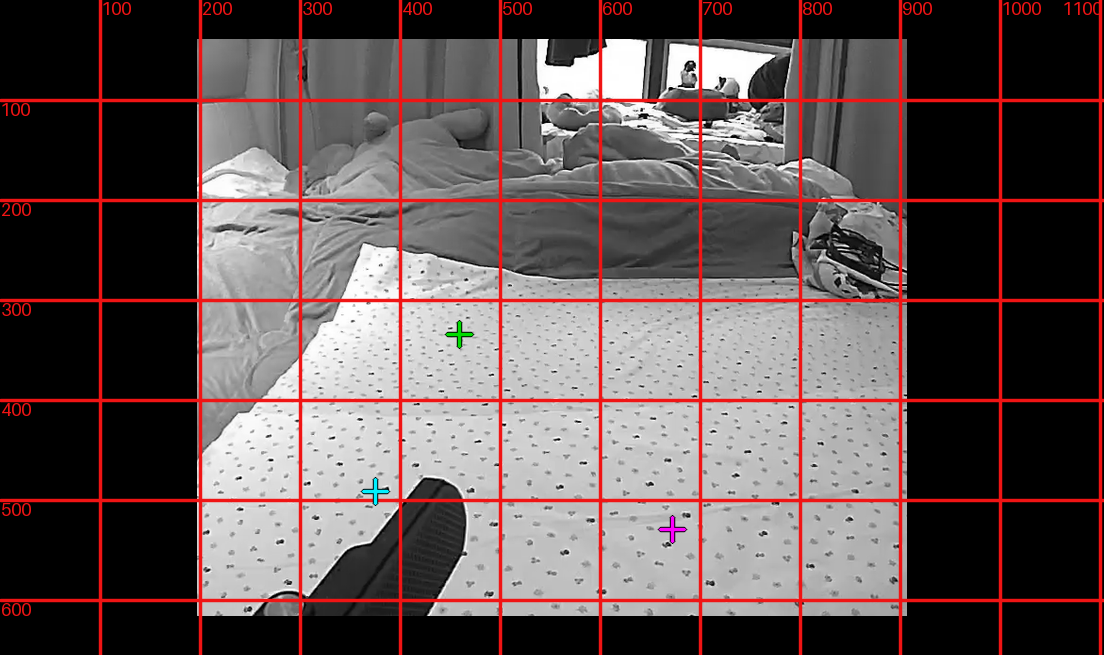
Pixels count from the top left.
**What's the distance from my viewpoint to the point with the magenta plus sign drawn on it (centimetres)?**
43.6 cm

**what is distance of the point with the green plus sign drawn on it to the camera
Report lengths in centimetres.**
81.9 cm

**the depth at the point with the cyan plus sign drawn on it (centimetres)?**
49.8 cm

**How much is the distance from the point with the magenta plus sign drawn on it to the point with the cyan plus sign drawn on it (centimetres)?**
26.3 cm

